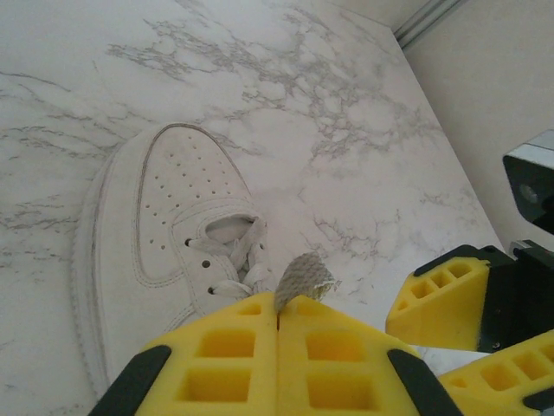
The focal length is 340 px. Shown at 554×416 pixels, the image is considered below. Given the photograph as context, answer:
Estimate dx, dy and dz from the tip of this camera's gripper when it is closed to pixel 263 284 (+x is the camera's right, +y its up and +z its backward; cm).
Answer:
(-0.7, -0.6, -6.1)

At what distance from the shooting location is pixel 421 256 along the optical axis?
400mm

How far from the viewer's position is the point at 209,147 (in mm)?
202

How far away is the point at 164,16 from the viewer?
299mm

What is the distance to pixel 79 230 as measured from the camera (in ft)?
0.594

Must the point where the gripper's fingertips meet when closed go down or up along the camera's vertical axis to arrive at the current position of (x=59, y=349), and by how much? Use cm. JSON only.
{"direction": "down", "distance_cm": 4.1}

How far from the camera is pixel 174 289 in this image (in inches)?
6.09

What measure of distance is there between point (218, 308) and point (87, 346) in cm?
7.4

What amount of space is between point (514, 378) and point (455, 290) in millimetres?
52

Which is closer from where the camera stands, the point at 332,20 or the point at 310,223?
the point at 310,223

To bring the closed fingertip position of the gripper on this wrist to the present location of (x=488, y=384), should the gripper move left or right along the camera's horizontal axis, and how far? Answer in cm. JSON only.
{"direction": "right", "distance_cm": 8.4}

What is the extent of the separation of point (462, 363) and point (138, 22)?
1.518 ft

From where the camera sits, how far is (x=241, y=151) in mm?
293

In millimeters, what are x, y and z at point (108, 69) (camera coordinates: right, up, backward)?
(-122, 100, -245)

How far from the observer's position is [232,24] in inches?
13.97

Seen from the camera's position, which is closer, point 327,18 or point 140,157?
point 140,157

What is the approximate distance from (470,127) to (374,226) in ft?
1.307

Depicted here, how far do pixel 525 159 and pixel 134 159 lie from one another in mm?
189

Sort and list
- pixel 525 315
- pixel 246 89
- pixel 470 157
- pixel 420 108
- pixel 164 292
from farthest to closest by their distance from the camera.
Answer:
1. pixel 470 157
2. pixel 420 108
3. pixel 246 89
4. pixel 525 315
5. pixel 164 292

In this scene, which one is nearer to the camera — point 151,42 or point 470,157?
point 151,42

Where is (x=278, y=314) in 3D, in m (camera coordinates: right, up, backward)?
(0.001, -0.025, -0.078)

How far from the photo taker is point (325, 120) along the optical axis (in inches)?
15.32

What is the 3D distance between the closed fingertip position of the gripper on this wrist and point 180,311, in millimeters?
73

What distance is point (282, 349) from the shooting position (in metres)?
0.065

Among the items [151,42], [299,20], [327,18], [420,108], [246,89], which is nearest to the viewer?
[151,42]

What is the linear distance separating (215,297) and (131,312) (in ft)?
0.130

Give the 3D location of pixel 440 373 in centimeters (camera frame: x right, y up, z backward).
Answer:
(16.5, -16.7, -33.7)
